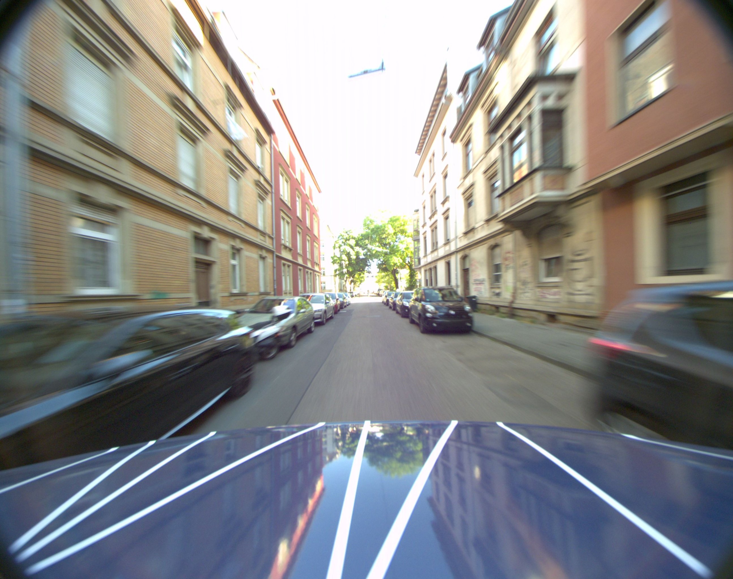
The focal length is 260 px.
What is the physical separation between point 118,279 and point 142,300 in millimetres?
743

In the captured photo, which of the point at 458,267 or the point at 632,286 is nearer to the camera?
the point at 632,286

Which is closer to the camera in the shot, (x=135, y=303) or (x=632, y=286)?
(x=632, y=286)

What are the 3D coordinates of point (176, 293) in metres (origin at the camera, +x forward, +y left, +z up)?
(7.96, 5.93, -0.03)

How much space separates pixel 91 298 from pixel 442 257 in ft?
62.1

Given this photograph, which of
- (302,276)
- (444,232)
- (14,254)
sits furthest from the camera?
(302,276)

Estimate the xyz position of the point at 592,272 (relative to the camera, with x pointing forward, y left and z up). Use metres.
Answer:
(6.89, -6.00, 0.53)

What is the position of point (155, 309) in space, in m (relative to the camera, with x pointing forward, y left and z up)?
(7.15, 5.91, -0.48)

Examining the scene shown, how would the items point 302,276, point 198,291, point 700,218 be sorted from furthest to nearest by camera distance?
1. point 302,276
2. point 198,291
3. point 700,218

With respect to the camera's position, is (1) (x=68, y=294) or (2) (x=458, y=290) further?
(2) (x=458, y=290)

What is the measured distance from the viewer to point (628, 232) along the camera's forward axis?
5992 millimetres

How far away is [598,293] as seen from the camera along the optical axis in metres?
6.74

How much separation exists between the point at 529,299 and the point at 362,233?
1943 inches

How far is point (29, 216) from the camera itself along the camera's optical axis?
4.52m

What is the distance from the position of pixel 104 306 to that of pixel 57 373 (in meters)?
3.73

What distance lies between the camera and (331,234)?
57.1m

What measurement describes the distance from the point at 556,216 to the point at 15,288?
12166 mm

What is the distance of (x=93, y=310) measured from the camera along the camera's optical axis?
551cm

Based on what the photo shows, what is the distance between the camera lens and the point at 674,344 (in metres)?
1.69

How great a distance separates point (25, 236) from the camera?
4.48m

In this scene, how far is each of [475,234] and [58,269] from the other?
15.5 meters

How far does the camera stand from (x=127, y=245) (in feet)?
20.8

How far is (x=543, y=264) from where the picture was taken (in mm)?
9108
